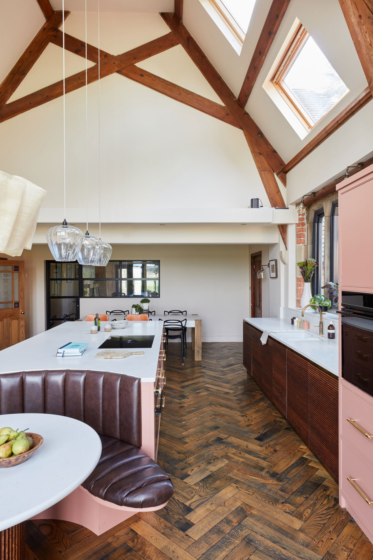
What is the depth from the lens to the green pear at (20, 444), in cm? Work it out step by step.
Opposite edges: (21, 431), (21, 453)
Actual span across the view: about 9.4 cm
Span in pixels = 453 - 431 = 22 px
Focal length: about 310 px
Depth = focal length * actual span / span in pixels = 310 * 9.4 / 22 = 132.5 cm
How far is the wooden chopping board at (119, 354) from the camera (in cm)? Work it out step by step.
Opposite edges: (96, 354), (143, 354)
Actual span across the view: about 39.1 cm
Span in pixels = 143 - 96 = 47 px
Depth = focal length * actual span / span in pixels = 310 * 39.1 / 47 = 257.9 cm
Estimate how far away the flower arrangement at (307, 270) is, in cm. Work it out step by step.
Opposite edges: (309, 258), (309, 282)
Actual span across the view: about 32.7 cm
Span in pixels = 282 - 258 = 24 px
Depth = focal length * actual span / span in pixels = 310 * 32.7 / 24 = 422.4 cm
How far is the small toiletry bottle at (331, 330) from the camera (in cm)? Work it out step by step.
Opposite edges: (331, 321), (331, 338)
Actual span across the view: about 19.4 cm
Span in pixels = 338 - 321 = 17 px
Depth = focal length * actual span / span in pixels = 310 * 19.4 / 17 = 353.8 cm
